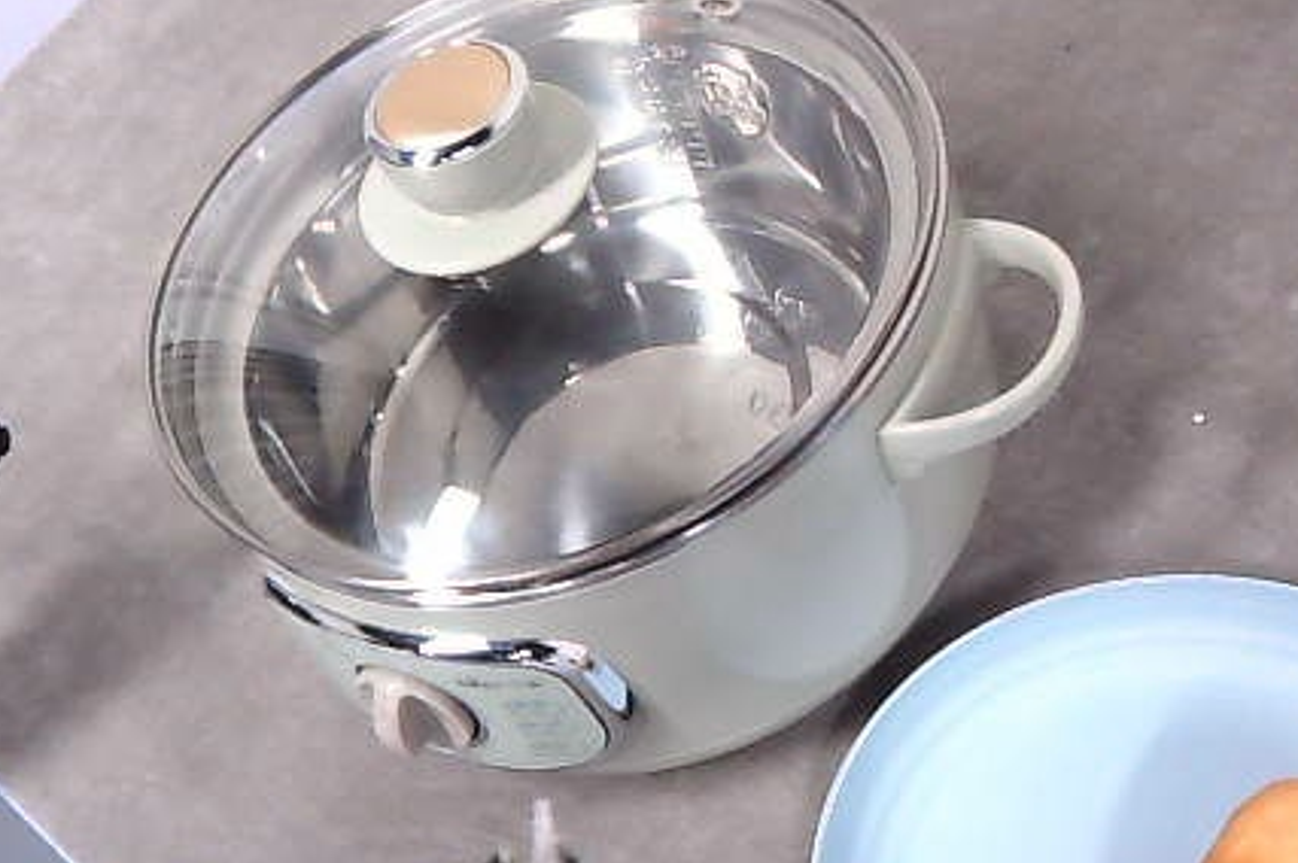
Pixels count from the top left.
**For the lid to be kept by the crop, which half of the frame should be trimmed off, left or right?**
right

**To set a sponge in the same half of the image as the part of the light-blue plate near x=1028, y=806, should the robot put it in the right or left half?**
right

